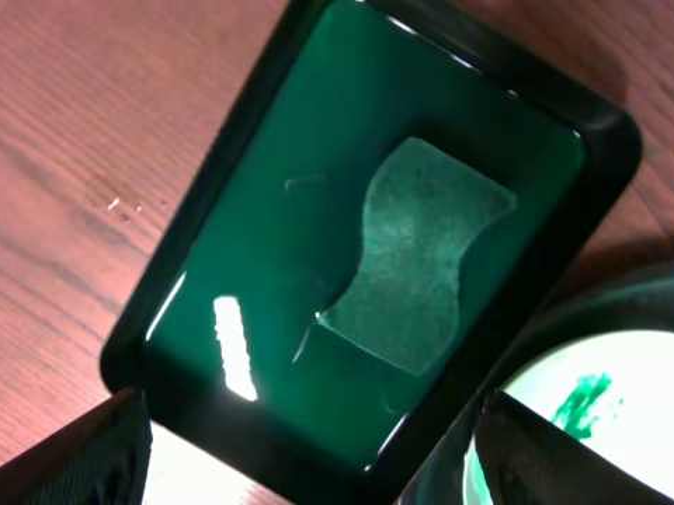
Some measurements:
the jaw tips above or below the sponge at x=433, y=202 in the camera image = below
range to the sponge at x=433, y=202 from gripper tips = 7 in
